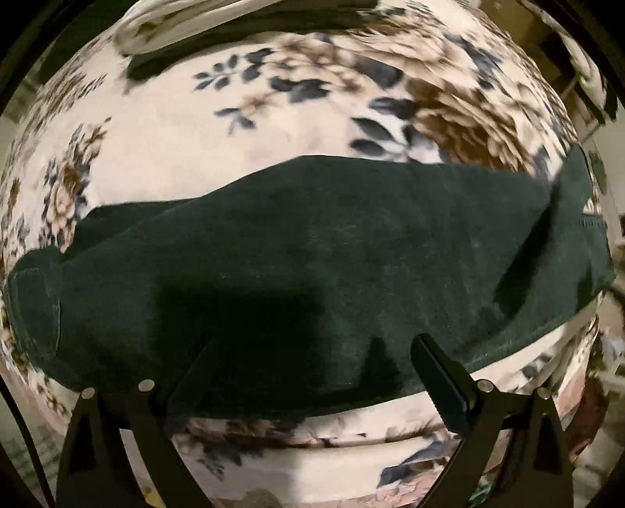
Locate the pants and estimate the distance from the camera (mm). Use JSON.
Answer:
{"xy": [332, 250], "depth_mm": 163}

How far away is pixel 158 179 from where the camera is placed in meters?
0.195

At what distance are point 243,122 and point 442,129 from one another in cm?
20.0

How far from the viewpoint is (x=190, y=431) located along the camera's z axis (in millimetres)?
171

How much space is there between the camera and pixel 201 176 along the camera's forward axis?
194 mm

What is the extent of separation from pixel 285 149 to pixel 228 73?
13.9 cm

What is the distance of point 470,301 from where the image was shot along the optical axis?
162 millimetres

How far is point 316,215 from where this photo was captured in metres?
0.166

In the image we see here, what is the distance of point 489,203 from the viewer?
0.176 meters

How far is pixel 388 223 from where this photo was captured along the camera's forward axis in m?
0.168

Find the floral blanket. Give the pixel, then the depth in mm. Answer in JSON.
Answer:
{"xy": [156, 136], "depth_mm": 198}

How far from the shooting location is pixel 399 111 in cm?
19.3

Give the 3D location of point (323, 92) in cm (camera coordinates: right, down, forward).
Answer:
(0.8, -17.4, 19.4)

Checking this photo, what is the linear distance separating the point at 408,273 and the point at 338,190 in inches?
3.14

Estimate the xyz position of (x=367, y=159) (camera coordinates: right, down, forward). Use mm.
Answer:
(43, -86, 179)

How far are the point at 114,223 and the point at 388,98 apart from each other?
0.308 meters
